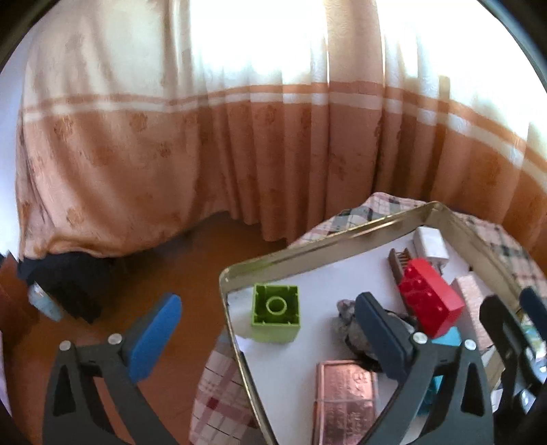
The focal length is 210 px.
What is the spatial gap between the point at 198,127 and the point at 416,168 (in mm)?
927

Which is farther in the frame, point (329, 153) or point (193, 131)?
point (193, 131)

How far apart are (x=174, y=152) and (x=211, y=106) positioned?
273 millimetres

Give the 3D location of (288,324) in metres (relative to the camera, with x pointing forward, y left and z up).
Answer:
(0.121, -0.013, -0.056)

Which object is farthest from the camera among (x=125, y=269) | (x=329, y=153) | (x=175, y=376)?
(x=125, y=269)

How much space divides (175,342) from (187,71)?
4.012 ft

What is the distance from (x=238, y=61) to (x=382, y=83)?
55.8cm

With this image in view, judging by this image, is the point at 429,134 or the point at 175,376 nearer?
the point at 429,134

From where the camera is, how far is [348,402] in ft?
0.309

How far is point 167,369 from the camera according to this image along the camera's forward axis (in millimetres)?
647

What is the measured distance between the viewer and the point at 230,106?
2.481ft

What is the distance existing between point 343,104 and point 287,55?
24.7 centimetres

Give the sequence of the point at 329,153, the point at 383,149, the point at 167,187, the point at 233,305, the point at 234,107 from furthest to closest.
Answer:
the point at 167,187 > the point at 234,107 > the point at 329,153 > the point at 383,149 > the point at 233,305

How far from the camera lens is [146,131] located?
67.6 cm

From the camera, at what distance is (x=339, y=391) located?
4.00 inches

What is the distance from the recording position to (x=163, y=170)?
0.821 meters

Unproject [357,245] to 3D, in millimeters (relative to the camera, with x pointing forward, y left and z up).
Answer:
(201, -92, -11)

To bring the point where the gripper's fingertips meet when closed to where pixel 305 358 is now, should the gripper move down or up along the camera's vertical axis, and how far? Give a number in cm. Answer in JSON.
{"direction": "down", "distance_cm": 5.9}

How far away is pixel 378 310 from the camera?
0.084 metres

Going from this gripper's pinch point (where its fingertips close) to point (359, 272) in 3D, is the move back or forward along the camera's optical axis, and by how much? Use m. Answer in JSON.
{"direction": "forward", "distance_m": 0.063}

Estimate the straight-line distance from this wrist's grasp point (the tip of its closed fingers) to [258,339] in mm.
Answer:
45

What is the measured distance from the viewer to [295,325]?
4.75 inches

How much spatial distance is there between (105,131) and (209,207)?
0.736m

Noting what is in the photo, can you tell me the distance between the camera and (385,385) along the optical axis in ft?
0.358

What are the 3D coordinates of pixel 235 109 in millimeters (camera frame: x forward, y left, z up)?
(750, 133, 516)

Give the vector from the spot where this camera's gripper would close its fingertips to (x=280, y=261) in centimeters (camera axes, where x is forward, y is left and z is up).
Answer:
(4.5, -1.1, 1.2)
